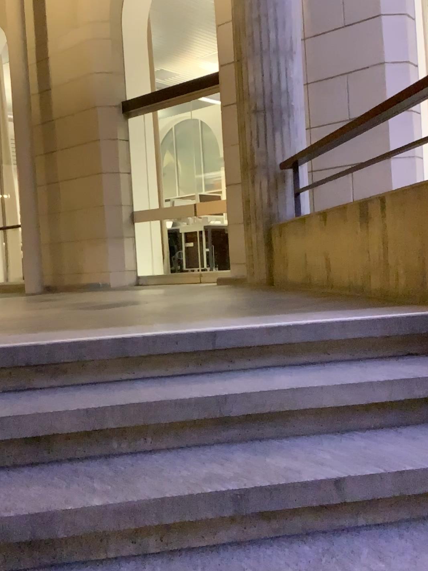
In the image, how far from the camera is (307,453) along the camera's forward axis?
1745mm

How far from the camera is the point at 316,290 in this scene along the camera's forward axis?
389 centimetres

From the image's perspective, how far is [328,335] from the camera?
90.9 inches

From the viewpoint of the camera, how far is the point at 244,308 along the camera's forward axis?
2.73m

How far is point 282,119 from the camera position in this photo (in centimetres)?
494

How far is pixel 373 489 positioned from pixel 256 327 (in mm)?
762

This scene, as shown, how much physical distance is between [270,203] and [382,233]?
6.25 ft

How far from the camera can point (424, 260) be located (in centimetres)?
269

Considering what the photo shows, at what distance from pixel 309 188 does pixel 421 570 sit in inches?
130

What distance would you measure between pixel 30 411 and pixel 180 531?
557mm

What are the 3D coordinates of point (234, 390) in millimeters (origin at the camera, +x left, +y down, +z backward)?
(-61, 309, -1914)

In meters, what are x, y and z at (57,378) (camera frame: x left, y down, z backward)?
(0.51, 0.30, -2.07)

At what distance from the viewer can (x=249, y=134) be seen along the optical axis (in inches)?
194

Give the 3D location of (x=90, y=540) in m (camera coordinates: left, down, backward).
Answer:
(0.30, 0.61, -1.55)

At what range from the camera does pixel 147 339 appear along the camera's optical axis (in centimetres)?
218

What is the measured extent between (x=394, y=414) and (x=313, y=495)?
53cm

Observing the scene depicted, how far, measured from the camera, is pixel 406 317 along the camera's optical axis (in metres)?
2.33

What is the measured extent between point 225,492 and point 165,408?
368mm
